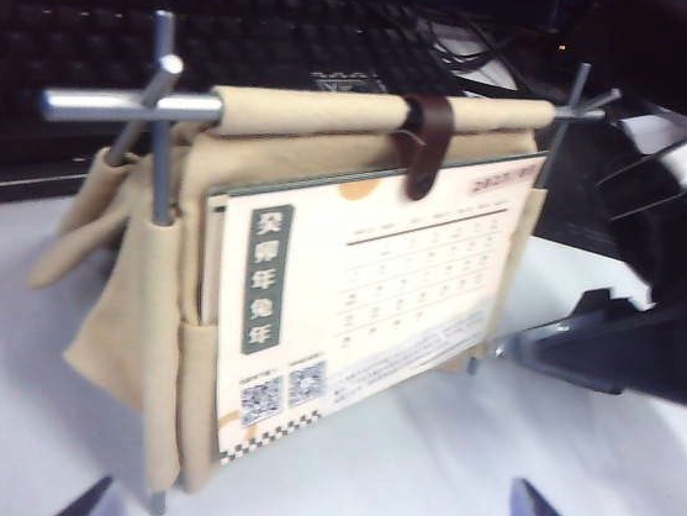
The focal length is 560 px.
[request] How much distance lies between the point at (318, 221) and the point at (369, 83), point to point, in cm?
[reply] It comes to 24.0 centimetres.
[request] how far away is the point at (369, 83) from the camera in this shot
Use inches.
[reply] Roughly 15.8 inches from the viewpoint.
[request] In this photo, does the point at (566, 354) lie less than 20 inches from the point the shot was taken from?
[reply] Yes.
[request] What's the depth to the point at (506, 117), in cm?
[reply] Estimated at 22.6 centimetres.
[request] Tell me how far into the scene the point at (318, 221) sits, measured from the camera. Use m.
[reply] Approximately 0.190 metres.
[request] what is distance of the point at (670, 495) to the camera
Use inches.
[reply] Approximately 13.2 inches.
